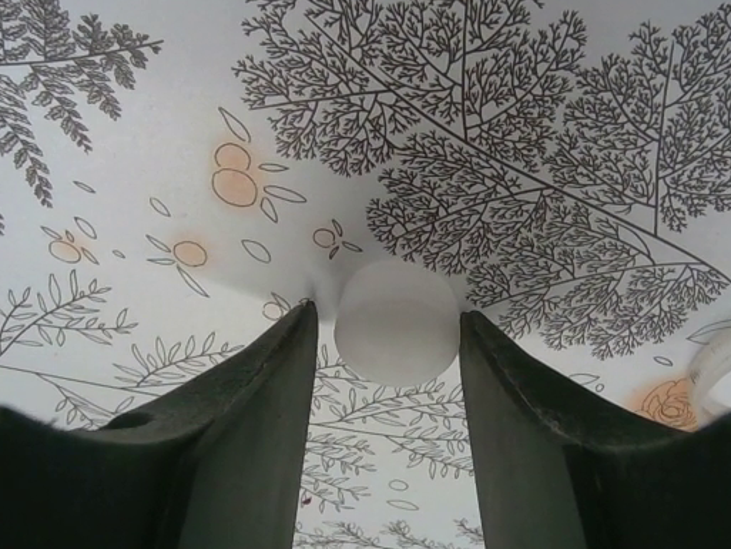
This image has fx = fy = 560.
Which has the lower depth value, the point at (x=624, y=129) or the point at (x=688, y=318)?
=> point at (x=624, y=129)
Which is the more distant of the point at (x=640, y=287) and the point at (x=86, y=384)?
=> point at (x=86, y=384)
What's the 3D distance the point at (x=468, y=235) to the point at (x=86, y=384)? (in cm) A rough figure will do.
=> 13
